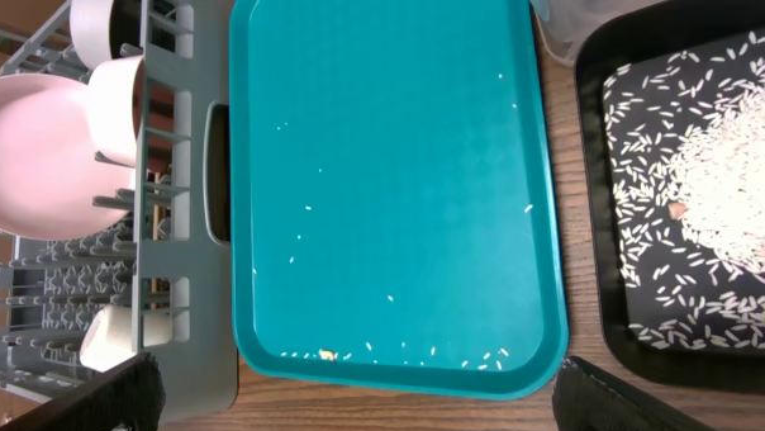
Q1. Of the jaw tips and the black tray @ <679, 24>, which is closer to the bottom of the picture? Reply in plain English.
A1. The jaw tips are closer to the bottom edge than the black tray @ <679, 24>.

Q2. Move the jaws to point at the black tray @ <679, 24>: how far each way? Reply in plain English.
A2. It needs 16.6 centimeters right and 7.8 centimeters up.

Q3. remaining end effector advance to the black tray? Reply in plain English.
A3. Something like 16.5 centimeters.

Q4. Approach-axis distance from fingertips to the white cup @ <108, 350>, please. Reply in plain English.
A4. Around 21.0 centimeters to go.

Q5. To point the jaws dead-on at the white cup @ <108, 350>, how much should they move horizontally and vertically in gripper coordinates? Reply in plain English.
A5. The gripper should go 22.1 centimeters left and 17.9 centimeters down.

